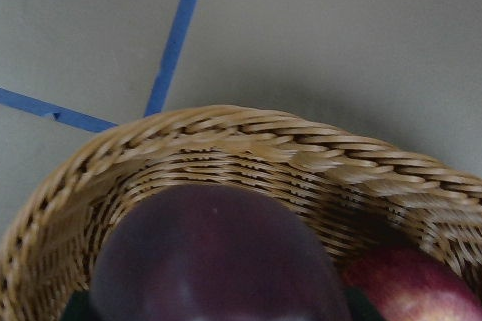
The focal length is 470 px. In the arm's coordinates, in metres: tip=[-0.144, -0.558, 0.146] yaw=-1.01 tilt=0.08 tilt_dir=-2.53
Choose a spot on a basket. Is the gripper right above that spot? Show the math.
Basket: pixel (367, 193)
Where the gripper would land: (196, 183)
Error right in the picture ≈ 0.106 m
Error up in the picture ≈ -0.005 m
Picture right, in the arm's axes = (cos(yaw), sin(yaw)) = (cos(-1.01), sin(-1.01)) = (0.532, -0.847)
Picture up, in the arm's axes = (-sin(yaw), cos(yaw)) = (0.847, 0.532)
Move = error right × picture right + error up × picture up = 0.106 × (0.532, -0.847) + (-0.005) × (0.847, 0.532) = (0.052, -0.092) m
Target = tip + move = (-0.144, -0.558) + (0.052, -0.092) = (-0.092, -0.650) m
Distance to move = √(0.052² + (-0.092)²) = 0.106 m
Lined up (within 0.02 m)? 0.106 ≥ 0.02, so no
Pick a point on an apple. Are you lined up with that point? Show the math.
Apple: pixel (427, 303)
Where the gripper would land: (196, 183)
Error right in the picture ≈ 0.117 m
Error up in the picture ≈ -0.047 m
Picture right, in the arm's axes = (cos(yaw), sin(yaw)) = (cos(-1.01), sin(-1.01)) = (0.532, -0.847)
Picture up, in the arm's axes = (-sin(yaw), cos(yaw)) = (0.847, 0.532)
Move = error right × picture right + error up × picture up = 0.117 × (0.532, -0.847) + (-0.047) × (0.847, 0.532) = (0.022, -0.124) m
Target = tip + move = (-0.144, -0.558) + (0.022, -0.124) = (-0.122, -0.682) m
Distance to move = √(0.022² + (-0.124)²) = 0.126 m
Lined up (within 0.02 m)? 0.126 ≥ 0.02, so no
